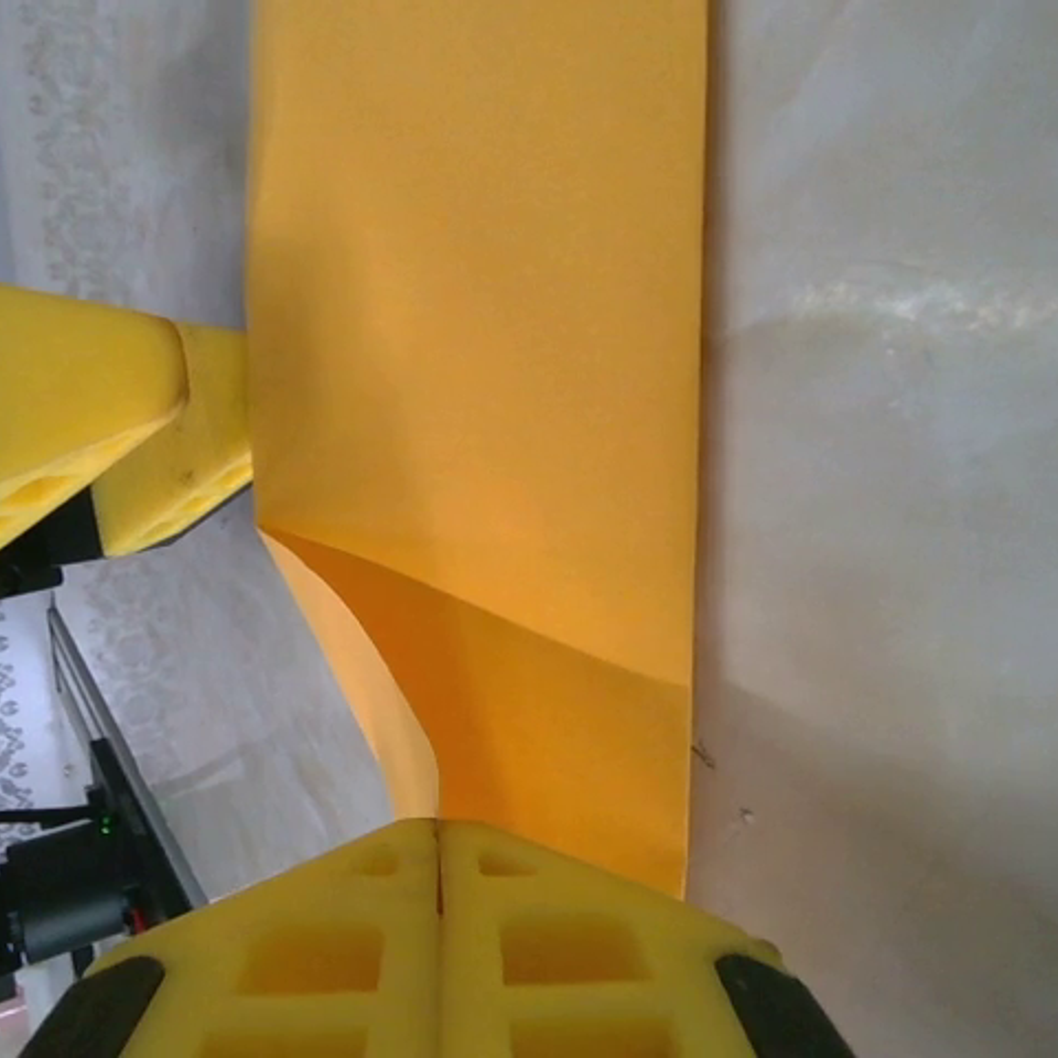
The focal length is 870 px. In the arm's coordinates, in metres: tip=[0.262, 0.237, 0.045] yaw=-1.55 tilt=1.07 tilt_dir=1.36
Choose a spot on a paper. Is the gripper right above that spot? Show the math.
Paper: pixel (477, 188)
Where the gripper would land: (642, 793)
Gap right in the image ≈ -0.033 m
Gap up in the image ≈ 0.074 m
Image right, in the arm's axes = (cos(yaw), sin(yaw)) = (cos(-1.55), sin(-1.55)) = (0.021, -1.000)
Image up, in the arm's axes = (-sin(yaw), cos(yaw)) = (1.000, 0.021)
Move = gap right × image right + gap up × image up = -0.033 × (0.021, -1.000) + 0.074 × (1.000, 0.021) = (0.073, 0.035) m
Target = tip + move = (0.262, 0.237) + (0.073, 0.035) = (0.335, 0.272) m
Distance to move = √(0.073² + 0.035²) = 0.081 m
Lined up (within 0.02 m)? 0.081 ≥ 0.02, so no
